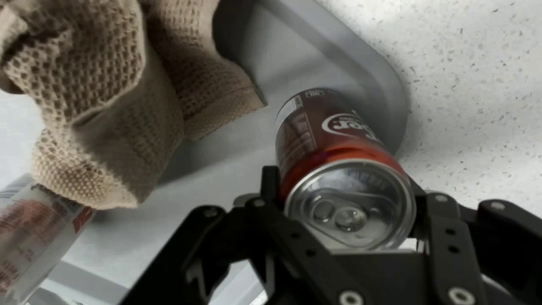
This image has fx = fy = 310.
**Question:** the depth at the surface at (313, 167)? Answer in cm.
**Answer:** approximately 13.0 cm

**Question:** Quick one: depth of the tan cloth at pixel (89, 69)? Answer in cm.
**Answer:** approximately 16.0 cm

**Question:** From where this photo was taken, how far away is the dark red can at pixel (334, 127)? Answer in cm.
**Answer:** approximately 15.0 cm

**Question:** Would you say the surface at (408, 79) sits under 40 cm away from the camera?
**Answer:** yes

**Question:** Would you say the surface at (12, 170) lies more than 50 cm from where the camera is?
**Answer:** no

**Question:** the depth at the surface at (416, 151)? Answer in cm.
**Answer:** approximately 23.2 cm

